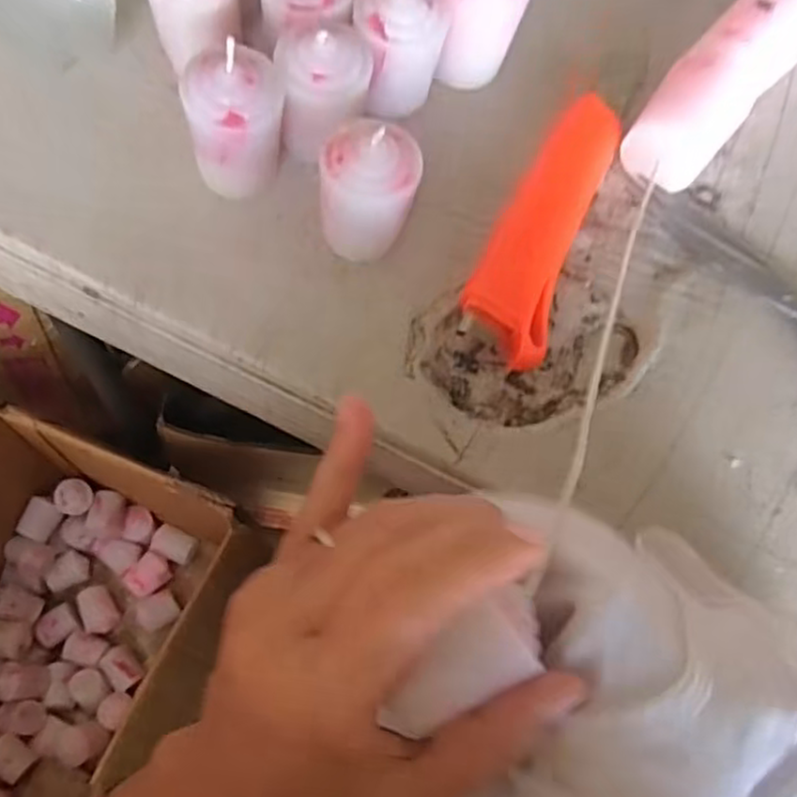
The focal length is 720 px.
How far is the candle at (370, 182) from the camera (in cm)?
28.2
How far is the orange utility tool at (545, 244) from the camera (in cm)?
30.2
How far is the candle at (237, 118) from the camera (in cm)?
28.2
